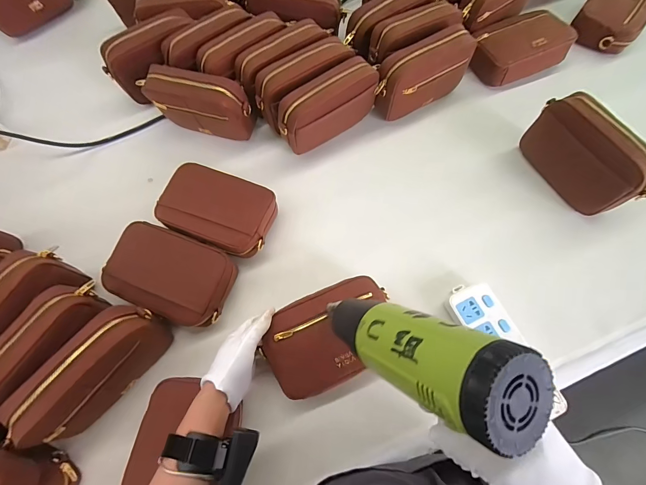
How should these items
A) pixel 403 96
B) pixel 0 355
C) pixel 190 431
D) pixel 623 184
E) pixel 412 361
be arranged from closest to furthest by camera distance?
pixel 412 361 < pixel 190 431 < pixel 0 355 < pixel 623 184 < pixel 403 96

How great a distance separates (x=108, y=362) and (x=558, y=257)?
28.41 inches

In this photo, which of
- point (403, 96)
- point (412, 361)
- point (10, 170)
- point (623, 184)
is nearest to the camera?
point (412, 361)

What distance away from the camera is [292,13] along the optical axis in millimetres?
637

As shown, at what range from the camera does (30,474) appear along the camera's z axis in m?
0.388

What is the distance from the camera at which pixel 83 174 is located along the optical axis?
629mm

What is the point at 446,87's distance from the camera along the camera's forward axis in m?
0.646

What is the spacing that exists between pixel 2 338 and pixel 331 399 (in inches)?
17.61

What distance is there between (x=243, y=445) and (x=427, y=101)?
0.667 metres

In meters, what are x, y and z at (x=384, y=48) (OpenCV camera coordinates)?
(0.114, -0.361, 0.602)

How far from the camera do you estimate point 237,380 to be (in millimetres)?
404

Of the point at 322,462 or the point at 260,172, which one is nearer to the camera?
the point at 322,462

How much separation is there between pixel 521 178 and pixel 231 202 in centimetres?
52.9

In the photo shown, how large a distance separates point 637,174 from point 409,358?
463 mm

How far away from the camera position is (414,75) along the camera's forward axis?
0.566m

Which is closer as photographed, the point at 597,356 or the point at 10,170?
the point at 597,356

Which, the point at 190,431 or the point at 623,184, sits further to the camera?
the point at 623,184

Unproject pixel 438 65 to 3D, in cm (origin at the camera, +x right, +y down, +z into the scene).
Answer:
(20.5, -31.3, 57.1)

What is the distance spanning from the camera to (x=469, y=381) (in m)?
0.203

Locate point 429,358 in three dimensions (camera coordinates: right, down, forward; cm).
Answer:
(7.8, 8.5, 23.6)

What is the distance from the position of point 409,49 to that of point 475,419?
1.884 feet

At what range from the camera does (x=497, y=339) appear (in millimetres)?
219

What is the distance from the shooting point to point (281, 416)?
1.562 feet
